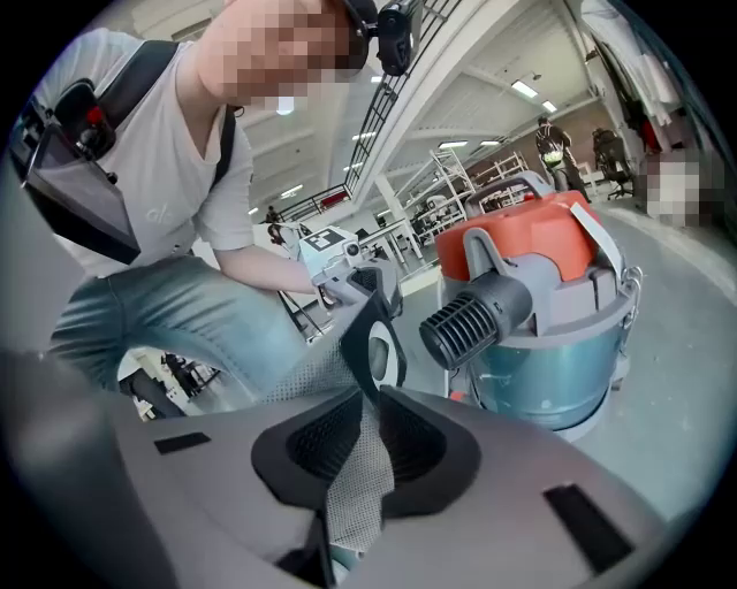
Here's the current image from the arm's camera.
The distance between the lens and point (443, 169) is 3.124 metres.
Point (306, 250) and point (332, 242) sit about 0.042 metres from each other.
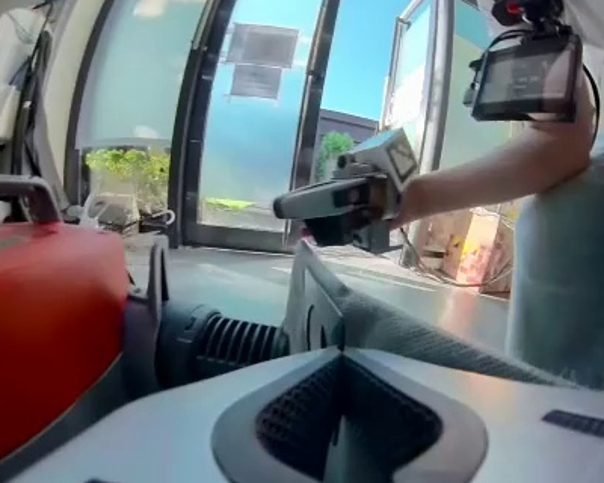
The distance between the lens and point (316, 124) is 1.382 metres.
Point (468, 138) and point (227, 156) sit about 1.779 metres from each other.
